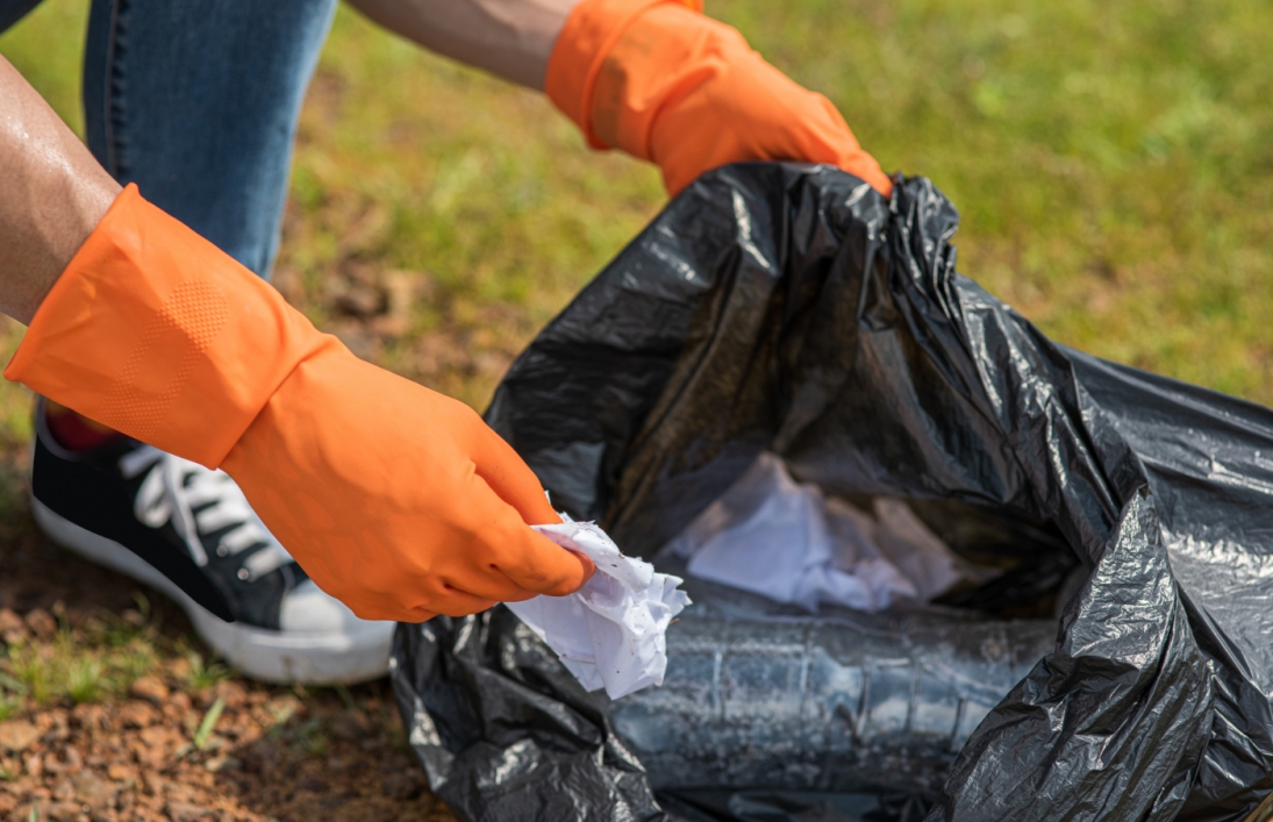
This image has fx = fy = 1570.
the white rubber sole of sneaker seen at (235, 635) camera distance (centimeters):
88.4
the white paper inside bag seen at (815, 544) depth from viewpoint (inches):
36.1
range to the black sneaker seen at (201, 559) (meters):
0.895
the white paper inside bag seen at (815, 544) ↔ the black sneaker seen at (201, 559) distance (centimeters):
35.3
